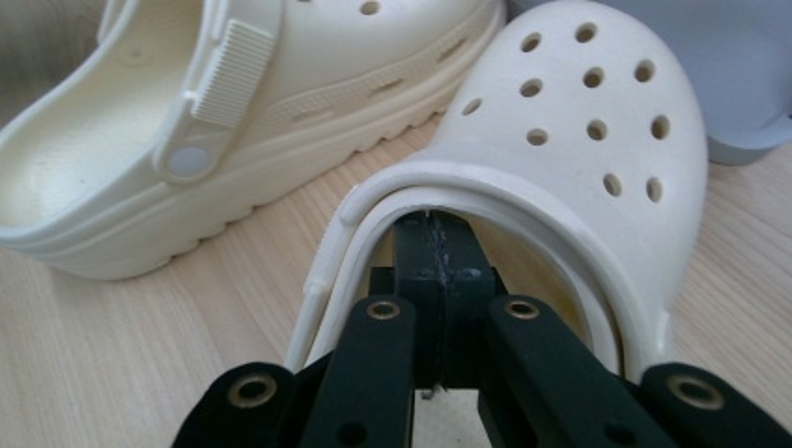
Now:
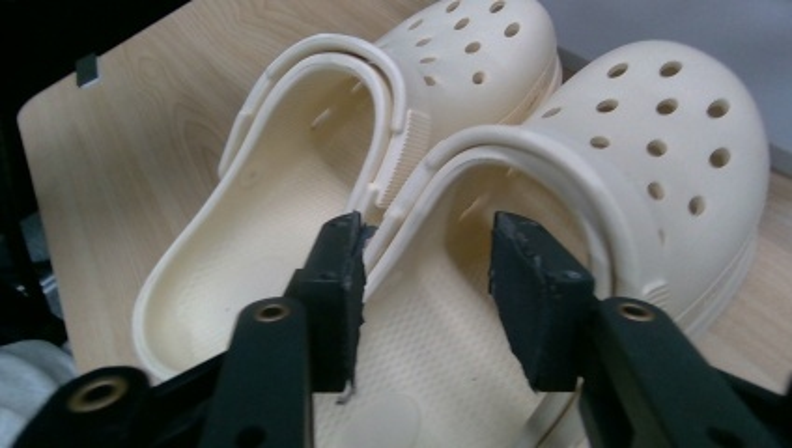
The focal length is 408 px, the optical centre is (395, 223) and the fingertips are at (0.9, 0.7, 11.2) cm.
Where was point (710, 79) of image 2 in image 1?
[629, 38]
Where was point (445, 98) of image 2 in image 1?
[319, 20]
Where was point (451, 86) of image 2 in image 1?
[330, 9]
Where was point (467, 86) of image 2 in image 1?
[353, 14]
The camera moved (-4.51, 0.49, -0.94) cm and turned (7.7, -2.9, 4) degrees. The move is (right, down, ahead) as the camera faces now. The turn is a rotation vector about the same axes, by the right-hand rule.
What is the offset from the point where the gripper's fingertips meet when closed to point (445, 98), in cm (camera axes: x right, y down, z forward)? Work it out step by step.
In image 1: (319, 20)
Lens distortion: small
Without the rotation = (319, 20) rotated by (-7.7, 2.9, -4) degrees = (332, 90)
Parallax in x = 332 − 445 = -113 px
Pixels from centre = 332 − 395 = -63 px
Depth = (focal length × move right − pixels from centre × move ahead) / parallax = (408 × (-4.51) − (-63) × (-0.94)) / (-113) = (-1840.08 − 59.22) / (-113) = -1899.3 / (-113) = 16.8 cm
Right of the camera = (x − centre x) × depth / focal length = (445 − 395) × 16.8 / 408 = 2.1 cm
Down from the camera = (y − centre y) × depth / focal length = (98 − 223) × 16.8 / 408 = -5.1 cm
Offset = (right, down, depth) − fingertips = (2.1, -5.1, 16.8) − (0.9, 0.7, 11.2) = (1.2, -5.8, 5.6) cm
Between the fingers? no
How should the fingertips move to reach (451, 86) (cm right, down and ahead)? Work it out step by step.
In image 1: (330, 9)
Lens distortion: small
Without the rotation = (330, 9) rotated by (-7.7, 2.9, -4) degrees = (342, 80)
Parallax in x = 342 − 451 = -109 px
Pixels from centre = 342 − 395 = -53 px
Depth = (focal length × move right − pixels from centre × move ahead) / parallax = (408 × (-4.51) − (-53) × (-0.94)) / (-109) = (-1840.08 − 49.82) / (-109) = -1889.9 / (-109) = 17.3 cm
Right of the camera = (x − centre x) × depth / focal length = (451 − 395) × 17.3 / 408 = 2.4 cm
Down from the camera = (y − centre y) × depth / focal length = (86 − 223) × 17.3 / 408 = -5.8 cm
Offset = (right, down, depth) − fingertips = (2.4, -5.8, 17.3) − (0.9, 0.7, 11.2) = (1.5, -6.5, 6.1) cm
Between the fingers? no
